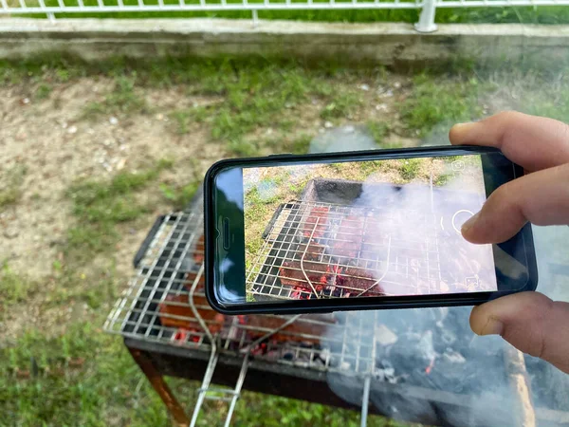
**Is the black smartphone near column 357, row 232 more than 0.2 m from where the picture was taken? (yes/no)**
yes

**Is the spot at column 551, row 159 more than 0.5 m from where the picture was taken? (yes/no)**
no

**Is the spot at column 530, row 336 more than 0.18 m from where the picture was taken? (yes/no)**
yes

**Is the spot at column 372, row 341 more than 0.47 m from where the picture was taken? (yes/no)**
no

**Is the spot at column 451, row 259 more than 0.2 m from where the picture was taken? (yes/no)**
yes

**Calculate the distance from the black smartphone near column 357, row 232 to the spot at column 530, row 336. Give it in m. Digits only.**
0.082

